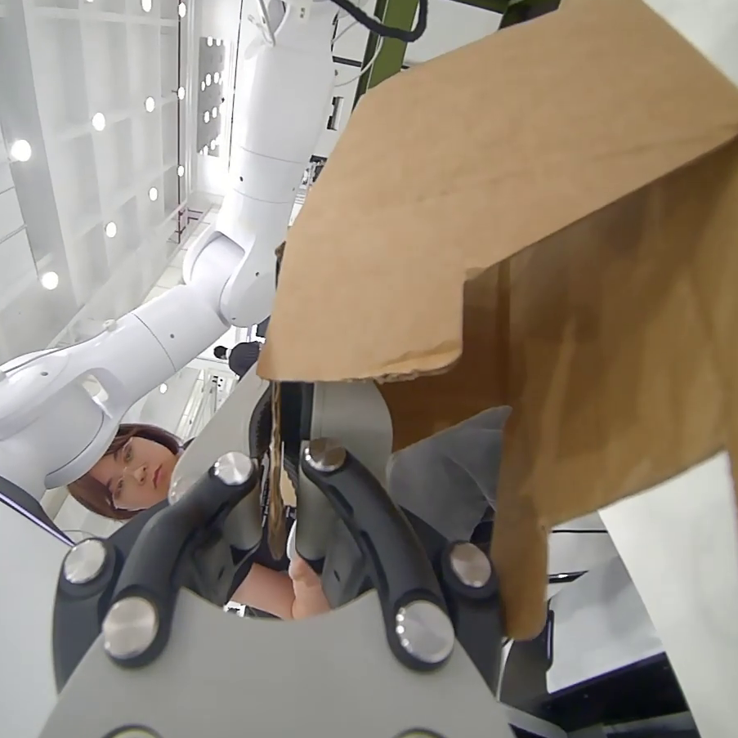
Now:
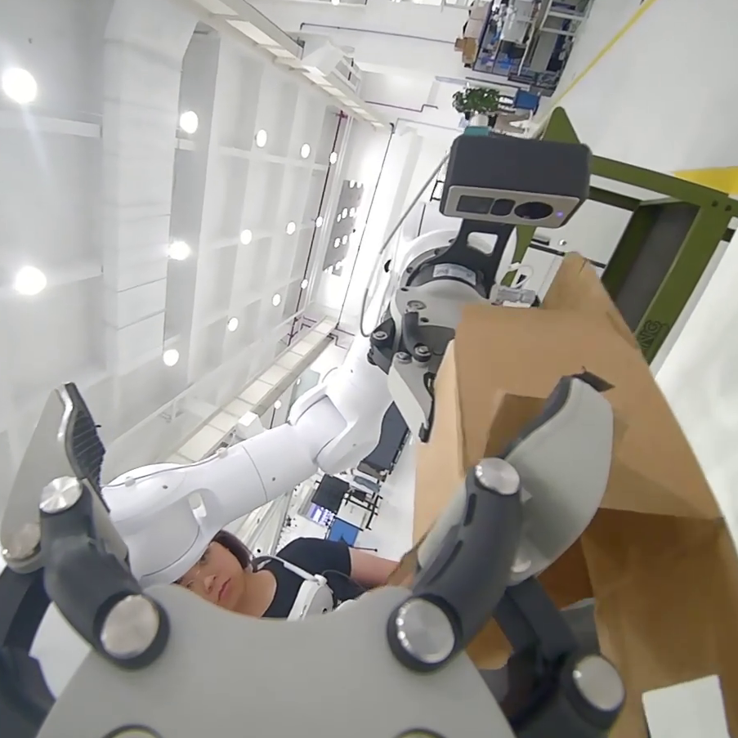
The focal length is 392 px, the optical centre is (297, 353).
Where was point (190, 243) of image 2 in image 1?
[31, 139]
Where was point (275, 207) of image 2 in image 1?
[125, 80]
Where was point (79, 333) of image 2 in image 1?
out of view
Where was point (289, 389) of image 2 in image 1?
hidden
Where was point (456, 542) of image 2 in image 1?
on the gripper
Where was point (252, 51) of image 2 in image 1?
out of view
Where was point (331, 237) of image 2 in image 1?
[199, 110]
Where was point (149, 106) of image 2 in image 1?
out of view
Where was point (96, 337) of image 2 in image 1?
out of view
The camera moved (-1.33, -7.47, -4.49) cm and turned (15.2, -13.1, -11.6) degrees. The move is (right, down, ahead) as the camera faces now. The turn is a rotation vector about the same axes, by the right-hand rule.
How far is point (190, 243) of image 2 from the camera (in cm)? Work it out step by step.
Match in image 1: (31, 139)
Lens distortion: too large to triangulate
Depth: about 472.8 cm
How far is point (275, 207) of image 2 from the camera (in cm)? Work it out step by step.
Match in image 1: (125, 80)
Lens distortion: too large to triangulate
Depth: about 579.0 cm
